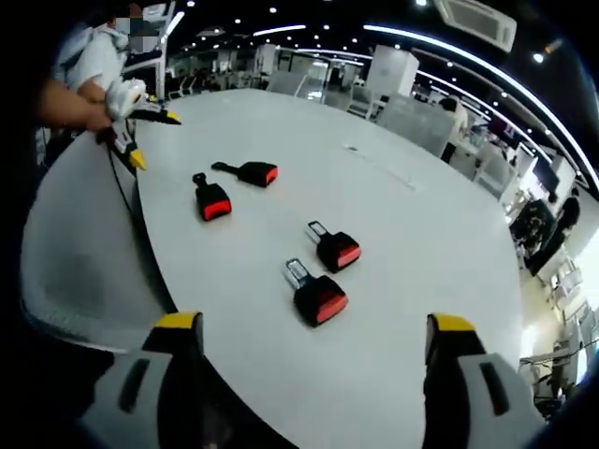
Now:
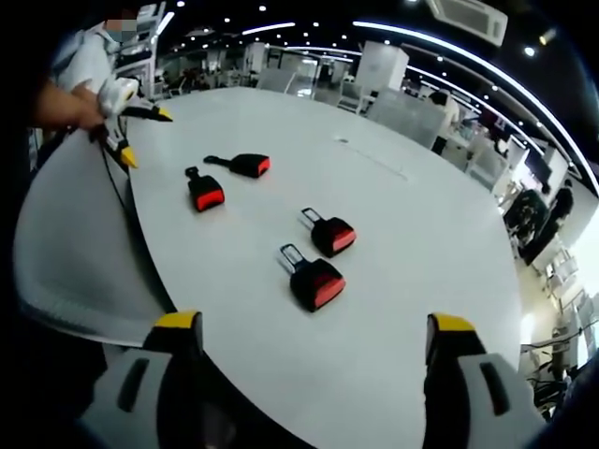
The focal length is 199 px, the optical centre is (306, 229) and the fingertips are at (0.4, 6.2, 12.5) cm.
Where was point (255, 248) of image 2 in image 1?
[260, 260]
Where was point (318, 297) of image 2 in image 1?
[321, 314]
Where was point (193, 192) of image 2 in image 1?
[200, 200]
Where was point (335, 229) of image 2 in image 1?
[341, 244]
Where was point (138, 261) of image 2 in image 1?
[144, 268]
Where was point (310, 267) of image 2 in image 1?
[314, 284]
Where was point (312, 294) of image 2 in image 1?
[315, 310]
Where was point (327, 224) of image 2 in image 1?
[333, 238]
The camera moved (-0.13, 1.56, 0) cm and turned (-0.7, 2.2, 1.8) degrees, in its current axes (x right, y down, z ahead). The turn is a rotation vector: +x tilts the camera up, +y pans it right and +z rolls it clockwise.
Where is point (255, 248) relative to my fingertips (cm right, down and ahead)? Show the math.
Same point in image 1: (260, 260)
Lens distortion: too large to triangulate
Depth: about 25.4 cm
Right of the camera: about -6.7 cm
Down from the camera: about 2.5 cm
From the fingertips = (right, down, depth) - fingertips = (-6.7, 2.5, 25.4) - (0.4, 6.2, 12.5) = (-7.1, -3.7, 12.9) cm
If I closed now, would that point be between the fingertips? no
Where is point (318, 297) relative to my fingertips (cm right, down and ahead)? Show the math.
Same point in image 1: (321, 314)
Lens distortion: too large to triangulate
Depth: about 19.9 cm
Right of the camera: about 1.3 cm
Down from the camera: about 7.2 cm
From the fingertips = (right, down, depth) - fingertips = (1.3, 7.2, 19.9) - (0.4, 6.2, 12.5) = (0.9, 1.0, 7.4) cm
If I closed now, would that point be between the fingertips? no
